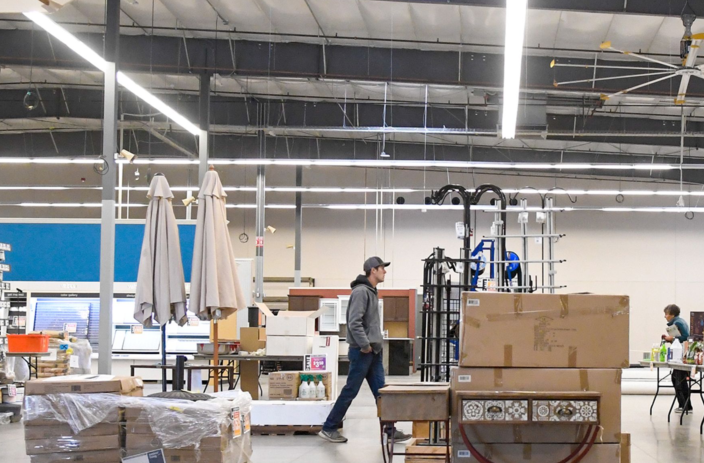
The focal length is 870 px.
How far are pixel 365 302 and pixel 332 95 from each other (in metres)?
11.7

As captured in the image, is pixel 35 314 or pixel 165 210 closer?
pixel 165 210

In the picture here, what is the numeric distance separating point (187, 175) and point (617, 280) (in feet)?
39.6

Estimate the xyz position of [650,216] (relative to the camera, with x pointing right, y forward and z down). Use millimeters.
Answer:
(8104, 22930, -436)

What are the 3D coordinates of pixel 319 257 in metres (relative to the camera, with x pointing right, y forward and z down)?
(-0.80, 23.83, 0.72)

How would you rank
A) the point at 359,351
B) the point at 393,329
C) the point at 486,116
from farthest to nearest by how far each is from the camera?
the point at 393,329 → the point at 486,116 → the point at 359,351

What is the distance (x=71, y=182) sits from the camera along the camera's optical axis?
80.3 ft

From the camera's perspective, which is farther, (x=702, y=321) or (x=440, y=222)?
(x=440, y=222)

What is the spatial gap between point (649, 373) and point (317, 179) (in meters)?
10.2

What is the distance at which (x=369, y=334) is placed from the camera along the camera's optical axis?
731 centimetres

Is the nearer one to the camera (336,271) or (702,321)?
(702,321)

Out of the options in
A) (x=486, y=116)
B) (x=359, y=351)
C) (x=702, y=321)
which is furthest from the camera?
(x=486, y=116)

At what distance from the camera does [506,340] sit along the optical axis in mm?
4742

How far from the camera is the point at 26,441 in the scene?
599cm

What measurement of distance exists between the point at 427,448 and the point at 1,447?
3999 mm

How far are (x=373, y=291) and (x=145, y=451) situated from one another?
97.9 inches

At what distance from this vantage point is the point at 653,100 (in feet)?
52.4

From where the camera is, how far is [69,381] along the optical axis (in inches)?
236

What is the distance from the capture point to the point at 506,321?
4.76 metres

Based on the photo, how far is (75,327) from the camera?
60.8ft

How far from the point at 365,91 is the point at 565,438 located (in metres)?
14.1

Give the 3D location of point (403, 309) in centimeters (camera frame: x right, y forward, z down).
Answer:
(128, 2127, 192)

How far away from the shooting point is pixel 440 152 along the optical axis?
22175 millimetres
